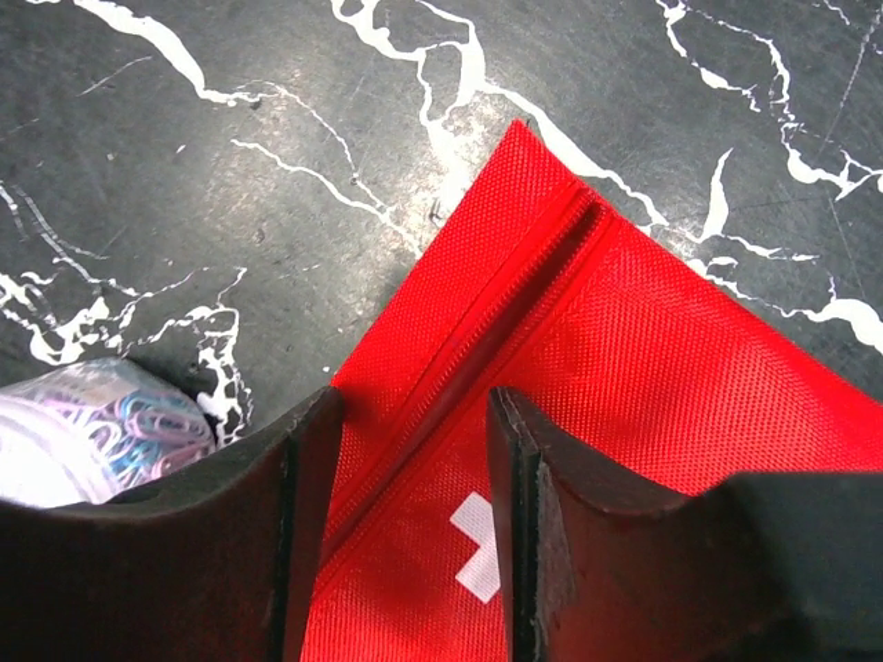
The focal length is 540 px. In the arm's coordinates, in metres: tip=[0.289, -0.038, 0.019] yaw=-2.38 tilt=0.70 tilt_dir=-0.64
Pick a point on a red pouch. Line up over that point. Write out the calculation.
Red pouch: pixel (538, 295)
Spot straight below the gripper: (413, 397)
Error right in the image ~ 0.033 m
Error up in the image ~ 0.029 m
Image right, in the arm's axes = (cos(yaw), sin(yaw)) = (cos(-2.38), sin(-2.38)) = (-0.724, -0.690)
Image up, in the arm's axes = (-sin(yaw), cos(yaw)) = (0.690, -0.724)
Move = error right * image right + error up * image up = 0.033 * (-0.724, -0.690) + 0.029 * (0.690, -0.724) = (-0.004, -0.044) m
Target = tip + move = (0.289, -0.038) + (-0.004, -0.044) = (0.285, -0.082) m
Distance to move = sqrt((-0.004)**2 + (-0.044)**2) = 0.044 m
Lined up before moving (within 0.02 m)? 0.044 >= 0.02, so no
